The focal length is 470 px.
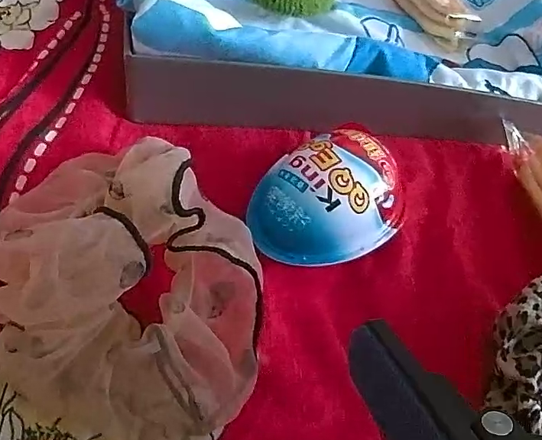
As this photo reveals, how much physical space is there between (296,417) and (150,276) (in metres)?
0.071

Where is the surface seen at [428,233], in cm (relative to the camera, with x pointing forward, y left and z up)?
(20.6, -7.2, -0.7)

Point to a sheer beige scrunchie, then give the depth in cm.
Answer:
(119, 275), 12.0 cm

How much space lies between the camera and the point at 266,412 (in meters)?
0.153

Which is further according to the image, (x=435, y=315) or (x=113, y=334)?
(x=435, y=315)

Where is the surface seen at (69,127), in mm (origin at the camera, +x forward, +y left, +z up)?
(184, 85, 39)

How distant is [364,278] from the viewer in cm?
19.0

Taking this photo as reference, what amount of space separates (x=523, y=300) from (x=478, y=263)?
0.113ft

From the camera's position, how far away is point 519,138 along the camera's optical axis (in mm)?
232

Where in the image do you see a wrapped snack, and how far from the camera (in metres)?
[429,4], 0.275 metres

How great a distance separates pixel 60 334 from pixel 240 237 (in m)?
0.064

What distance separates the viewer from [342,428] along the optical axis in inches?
6.15

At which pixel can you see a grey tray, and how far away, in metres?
(318, 111), 0.214 metres

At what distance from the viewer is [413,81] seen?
206 mm

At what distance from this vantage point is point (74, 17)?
0.215 meters

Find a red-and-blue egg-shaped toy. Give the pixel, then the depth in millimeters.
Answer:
[326, 198], 164 millimeters

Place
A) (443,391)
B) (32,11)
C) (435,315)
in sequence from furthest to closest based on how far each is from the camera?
(32,11), (435,315), (443,391)

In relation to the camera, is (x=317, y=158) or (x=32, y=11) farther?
(x=32, y=11)

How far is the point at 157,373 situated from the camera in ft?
0.430

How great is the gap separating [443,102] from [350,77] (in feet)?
0.184

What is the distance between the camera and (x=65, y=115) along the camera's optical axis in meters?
0.187
